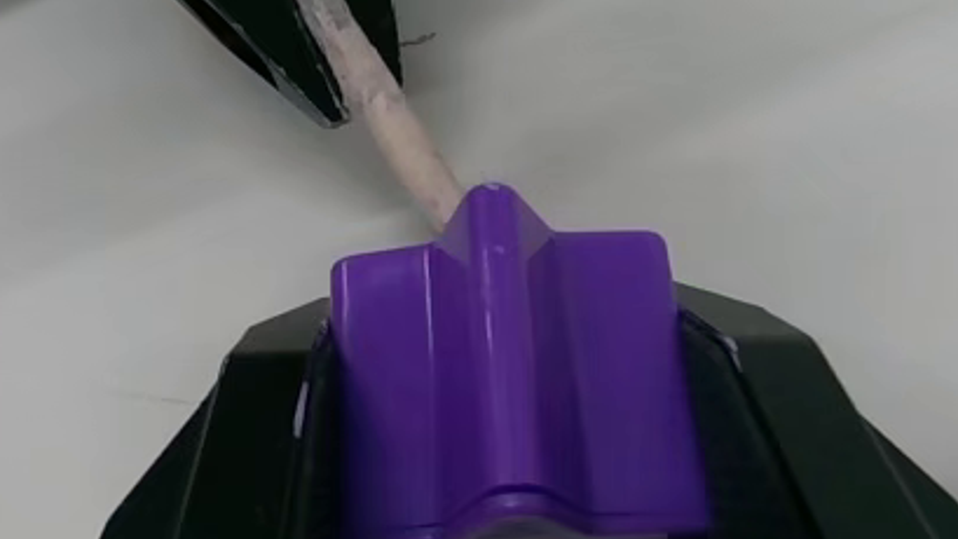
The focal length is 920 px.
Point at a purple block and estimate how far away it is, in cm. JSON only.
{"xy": [516, 422], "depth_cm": 6.9}
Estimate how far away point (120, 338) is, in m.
0.11
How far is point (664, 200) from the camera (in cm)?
10.8
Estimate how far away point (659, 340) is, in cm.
8.0
